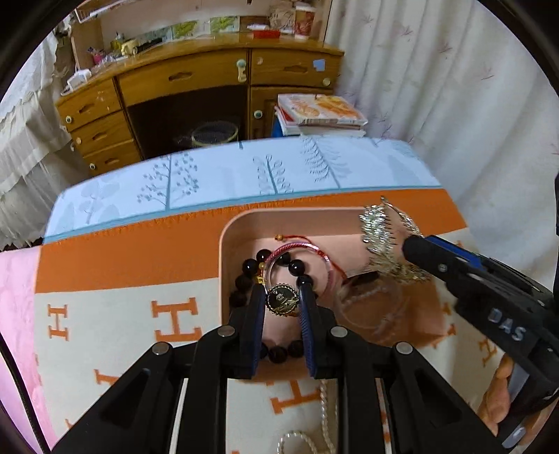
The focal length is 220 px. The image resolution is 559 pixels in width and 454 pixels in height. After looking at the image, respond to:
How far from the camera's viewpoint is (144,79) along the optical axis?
495 millimetres

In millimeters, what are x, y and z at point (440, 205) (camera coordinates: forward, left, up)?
(263, -252, 49)

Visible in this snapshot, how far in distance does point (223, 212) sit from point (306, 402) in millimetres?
201

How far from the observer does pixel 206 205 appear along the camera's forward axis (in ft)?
0.743

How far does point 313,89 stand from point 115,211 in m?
0.800

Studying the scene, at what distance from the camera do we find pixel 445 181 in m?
0.395

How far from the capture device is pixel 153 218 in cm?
21.2

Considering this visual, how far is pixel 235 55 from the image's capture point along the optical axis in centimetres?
52.0

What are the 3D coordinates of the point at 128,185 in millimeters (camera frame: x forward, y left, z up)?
(235, 203, 70)

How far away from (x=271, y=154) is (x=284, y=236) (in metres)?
0.137

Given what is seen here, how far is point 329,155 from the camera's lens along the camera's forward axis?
0.287 meters

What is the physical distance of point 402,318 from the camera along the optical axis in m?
0.174

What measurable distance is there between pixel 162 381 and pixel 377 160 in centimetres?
35.3

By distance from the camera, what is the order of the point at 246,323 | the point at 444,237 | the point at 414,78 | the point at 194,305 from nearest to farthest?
the point at 246,323
the point at 194,305
the point at 444,237
the point at 414,78

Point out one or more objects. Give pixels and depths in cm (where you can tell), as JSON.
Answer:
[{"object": "small round dark-and-gold brooch", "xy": [282, 301], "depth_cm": 12.4}, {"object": "red-and-pink bangle", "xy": [297, 250]}, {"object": "orange-and-cream blanket", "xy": [115, 314], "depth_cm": 15.6}, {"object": "pink box", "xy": [241, 223], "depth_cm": 17.1}, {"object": "loose pearl necklace", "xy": [322, 415]}]

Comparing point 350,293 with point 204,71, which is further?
point 204,71

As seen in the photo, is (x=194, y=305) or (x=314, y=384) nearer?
(x=314, y=384)

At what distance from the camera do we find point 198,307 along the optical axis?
0.172 metres
